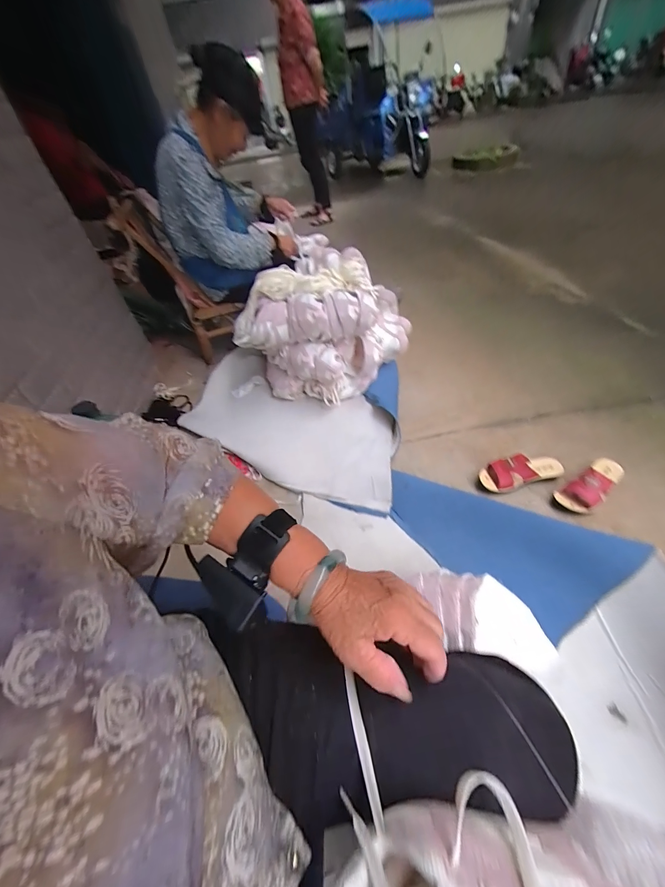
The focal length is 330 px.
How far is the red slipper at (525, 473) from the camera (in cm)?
90.4
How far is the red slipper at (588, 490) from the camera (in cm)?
86.2
